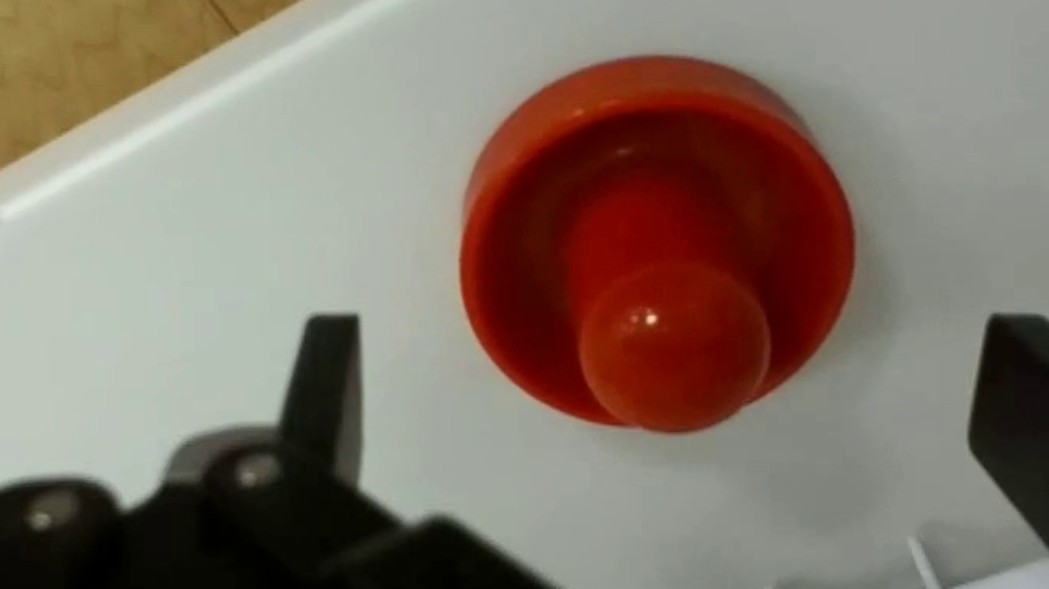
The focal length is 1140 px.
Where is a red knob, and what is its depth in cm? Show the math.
Position in the image: (653, 207)
Endpoints: (487, 348), (809, 141)
Size in pixels = sqrt((809 - 487)^2 + (348 - 141)^2) = 383 px
Physical size: about 7.4 cm
Distance = focal length * physical size / size in pixels = 1140 * 7.4 / 383 = 22.0 cm
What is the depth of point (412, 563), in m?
0.093
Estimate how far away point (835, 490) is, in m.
0.267
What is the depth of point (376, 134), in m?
0.220
